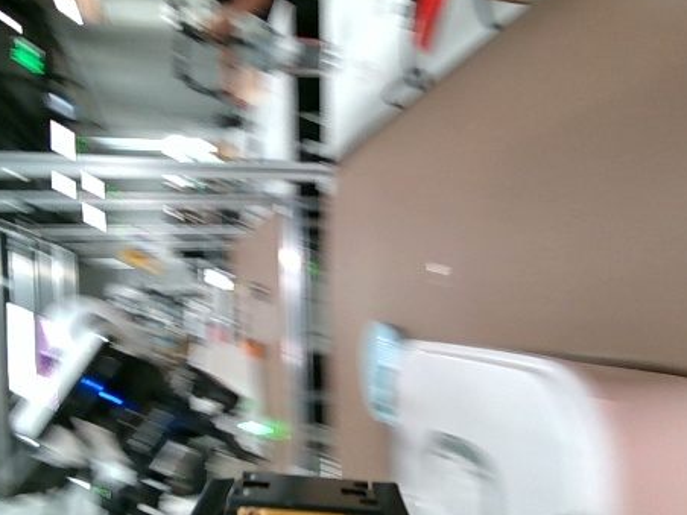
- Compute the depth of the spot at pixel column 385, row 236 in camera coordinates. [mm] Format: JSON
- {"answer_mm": 1091}
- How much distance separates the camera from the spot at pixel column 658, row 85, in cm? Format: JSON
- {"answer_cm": 46.6}
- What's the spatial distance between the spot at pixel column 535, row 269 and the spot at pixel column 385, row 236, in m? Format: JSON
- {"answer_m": 0.482}
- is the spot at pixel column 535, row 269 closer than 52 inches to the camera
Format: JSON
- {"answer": true}
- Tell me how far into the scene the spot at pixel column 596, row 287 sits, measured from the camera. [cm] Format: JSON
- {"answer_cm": 53.4}
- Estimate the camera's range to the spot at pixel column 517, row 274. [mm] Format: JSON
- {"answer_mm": 662}
